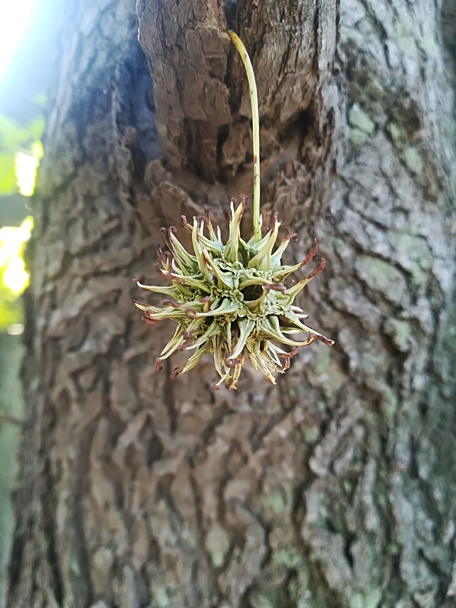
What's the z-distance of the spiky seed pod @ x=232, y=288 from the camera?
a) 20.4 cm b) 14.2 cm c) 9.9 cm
c)
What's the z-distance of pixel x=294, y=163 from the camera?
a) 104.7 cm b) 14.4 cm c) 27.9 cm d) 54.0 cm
b)
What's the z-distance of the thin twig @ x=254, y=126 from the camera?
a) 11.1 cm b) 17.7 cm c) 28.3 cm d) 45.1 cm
a)
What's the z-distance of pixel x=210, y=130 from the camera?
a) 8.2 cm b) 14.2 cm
b)
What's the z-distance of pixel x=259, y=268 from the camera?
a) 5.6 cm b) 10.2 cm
b)
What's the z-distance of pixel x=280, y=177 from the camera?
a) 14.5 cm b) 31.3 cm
a)
